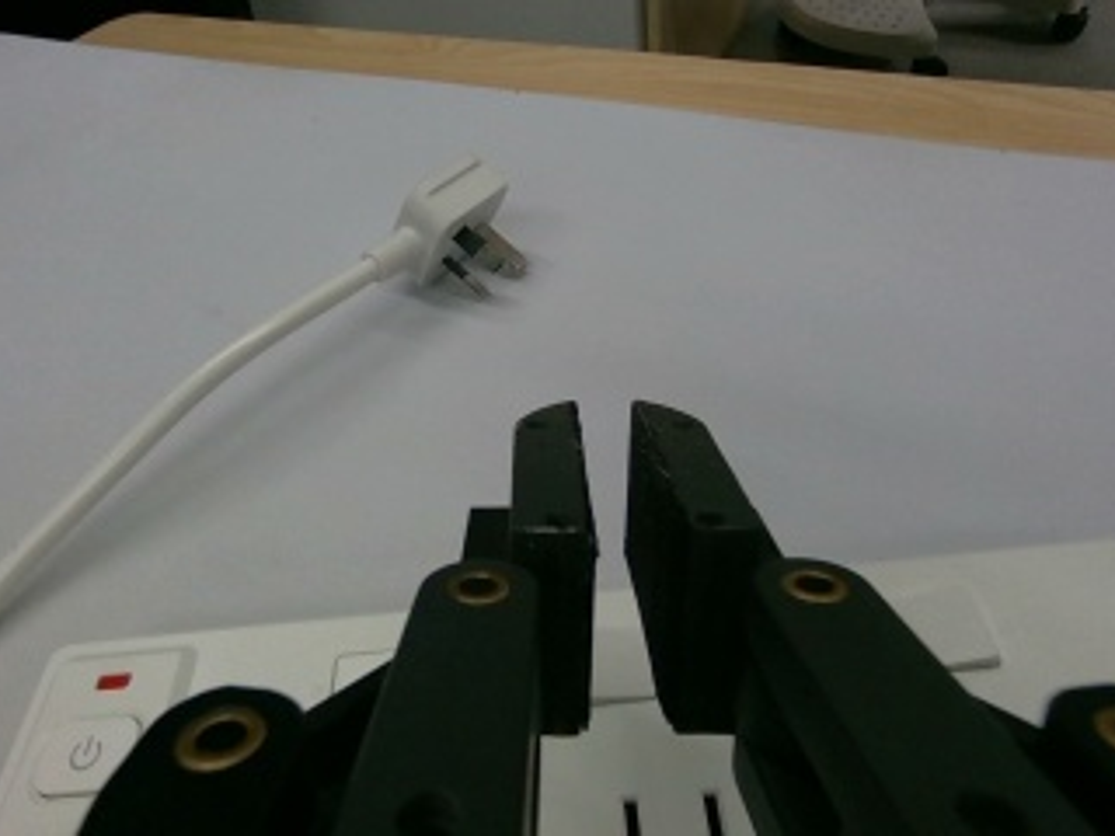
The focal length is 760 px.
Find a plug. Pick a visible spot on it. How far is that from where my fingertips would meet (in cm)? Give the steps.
Where the fingertips would meet: at (598, 475), depth ≈ 11.2 cm
Plug: at (451, 207), depth ≈ 22.8 cm
Ahead = object depth - fingertip depth = 22.8 - 11.2 = 11.6 cm
Right of the fingertips ≈ -3.5 cm
Down from the fingertips ≈ -7.2 cm
Distance = √(ahead² + right² + down²) = √(11.6² + (-3.5)² + (-7.2)²) = 14.1 cm
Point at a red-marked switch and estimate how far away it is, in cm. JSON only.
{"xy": [113, 680], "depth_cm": 14.4}
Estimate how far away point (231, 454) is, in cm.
21.6
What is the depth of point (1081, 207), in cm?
24.1
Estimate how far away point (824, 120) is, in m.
0.33
